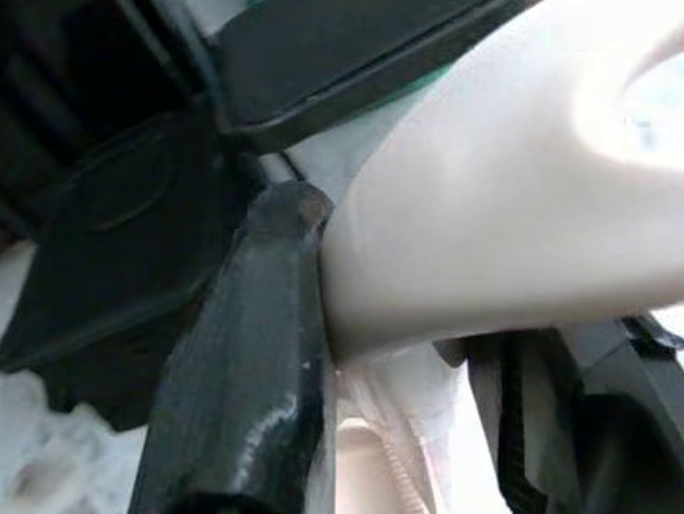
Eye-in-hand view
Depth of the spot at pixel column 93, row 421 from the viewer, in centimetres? Somewhere near 107.4 centimetres.
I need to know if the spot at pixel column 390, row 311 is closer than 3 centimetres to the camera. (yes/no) no
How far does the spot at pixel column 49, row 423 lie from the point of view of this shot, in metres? 1.112 metres from the camera.
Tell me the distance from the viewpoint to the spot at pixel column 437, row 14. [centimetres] I'd say 70.4 centimetres.
